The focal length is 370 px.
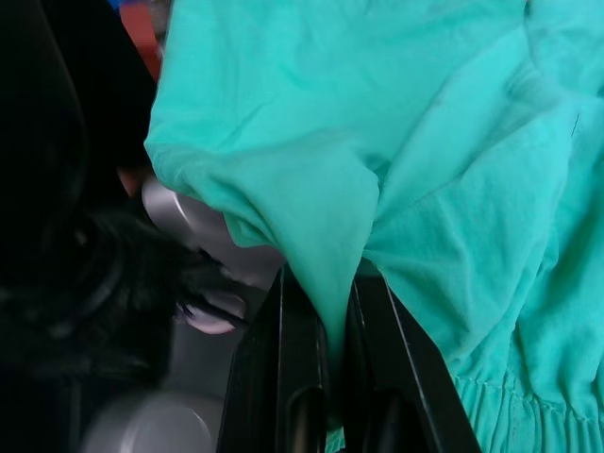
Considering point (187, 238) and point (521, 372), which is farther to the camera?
point (187, 238)

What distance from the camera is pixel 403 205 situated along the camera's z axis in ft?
0.328

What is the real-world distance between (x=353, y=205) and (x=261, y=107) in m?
0.071

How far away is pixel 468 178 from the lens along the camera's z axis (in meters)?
0.100

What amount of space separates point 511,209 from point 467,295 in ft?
0.093

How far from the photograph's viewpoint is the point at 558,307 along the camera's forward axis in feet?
0.337

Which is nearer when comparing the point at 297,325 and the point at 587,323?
the point at 297,325

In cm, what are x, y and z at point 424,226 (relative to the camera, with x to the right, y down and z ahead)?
(3.4, 0.0, 9.8)

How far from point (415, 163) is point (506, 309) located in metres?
0.046

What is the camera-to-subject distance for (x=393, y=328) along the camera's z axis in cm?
6.5

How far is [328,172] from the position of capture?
0.283 ft

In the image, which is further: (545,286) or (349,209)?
(545,286)

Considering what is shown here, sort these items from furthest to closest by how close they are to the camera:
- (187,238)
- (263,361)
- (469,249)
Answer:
(187,238)
(469,249)
(263,361)

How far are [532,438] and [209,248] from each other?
0.318 meters

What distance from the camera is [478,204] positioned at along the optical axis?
0.325 ft

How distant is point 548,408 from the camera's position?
0.098 m

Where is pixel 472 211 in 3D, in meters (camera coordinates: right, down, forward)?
(0.047, -0.004, 0.098)

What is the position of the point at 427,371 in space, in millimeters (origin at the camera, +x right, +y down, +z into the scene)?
(22, 24, 61)

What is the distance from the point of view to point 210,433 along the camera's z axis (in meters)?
0.284

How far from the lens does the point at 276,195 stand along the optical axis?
76 mm

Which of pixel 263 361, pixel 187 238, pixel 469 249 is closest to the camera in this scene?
pixel 263 361

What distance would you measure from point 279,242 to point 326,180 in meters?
0.020

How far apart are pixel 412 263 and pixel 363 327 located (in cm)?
3.8
